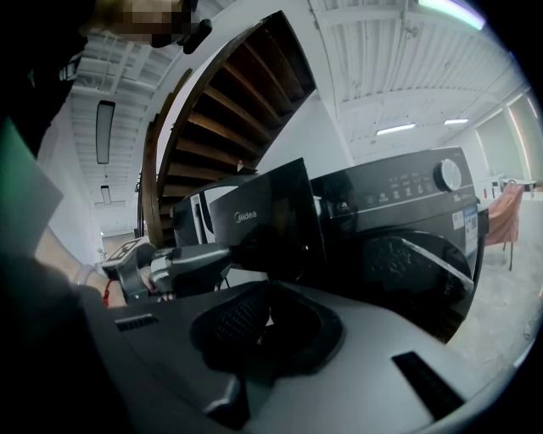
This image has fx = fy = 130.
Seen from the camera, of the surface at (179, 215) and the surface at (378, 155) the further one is the surface at (378, 155).
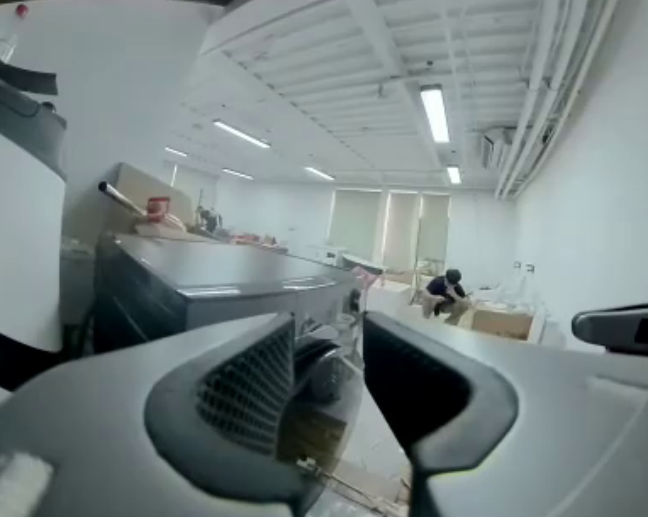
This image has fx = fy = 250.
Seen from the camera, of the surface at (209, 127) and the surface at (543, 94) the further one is the surface at (209, 127).
